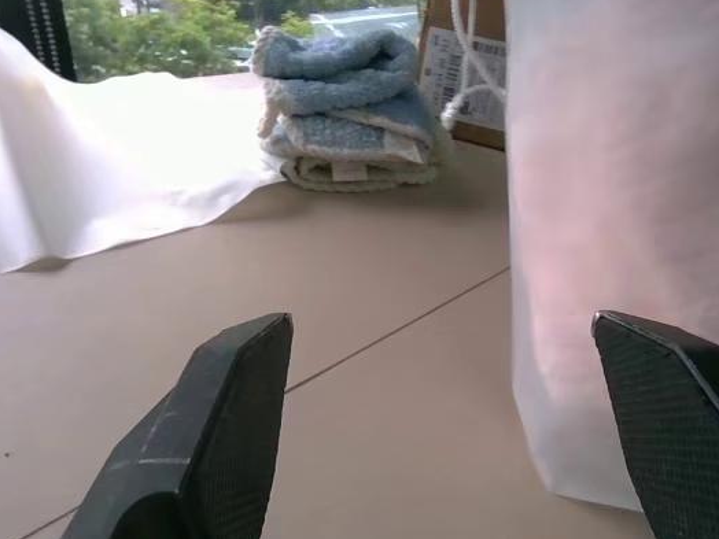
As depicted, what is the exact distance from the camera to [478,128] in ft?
1.366

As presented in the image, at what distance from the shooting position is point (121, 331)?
21.8cm

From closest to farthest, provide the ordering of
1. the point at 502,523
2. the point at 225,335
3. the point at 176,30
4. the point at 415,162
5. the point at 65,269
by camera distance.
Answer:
the point at 225,335 < the point at 502,523 < the point at 65,269 < the point at 415,162 < the point at 176,30

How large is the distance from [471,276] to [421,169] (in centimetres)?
10.1

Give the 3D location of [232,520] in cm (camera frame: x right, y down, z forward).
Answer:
(-1.6, 3.1, 6.7)

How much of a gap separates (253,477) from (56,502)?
11.3 centimetres

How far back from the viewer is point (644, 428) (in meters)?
0.080

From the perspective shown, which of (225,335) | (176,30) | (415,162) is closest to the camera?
(225,335)

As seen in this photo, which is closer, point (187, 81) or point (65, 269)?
point (65, 269)

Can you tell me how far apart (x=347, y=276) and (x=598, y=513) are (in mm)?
157

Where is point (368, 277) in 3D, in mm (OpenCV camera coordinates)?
(5, 4, 278)

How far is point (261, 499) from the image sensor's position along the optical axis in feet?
0.257

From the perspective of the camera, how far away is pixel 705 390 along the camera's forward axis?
0.216 feet

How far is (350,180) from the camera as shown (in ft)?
1.157

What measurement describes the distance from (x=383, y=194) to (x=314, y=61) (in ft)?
0.312

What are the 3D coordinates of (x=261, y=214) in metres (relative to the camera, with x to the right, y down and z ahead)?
(-0.057, -0.032, 0.321)

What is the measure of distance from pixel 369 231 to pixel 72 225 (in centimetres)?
15.5

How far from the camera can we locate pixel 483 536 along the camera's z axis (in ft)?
0.518

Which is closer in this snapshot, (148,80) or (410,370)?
(410,370)

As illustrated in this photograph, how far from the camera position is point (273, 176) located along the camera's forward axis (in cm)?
33.9

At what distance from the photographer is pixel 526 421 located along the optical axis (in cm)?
19.2

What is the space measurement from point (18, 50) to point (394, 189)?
234mm
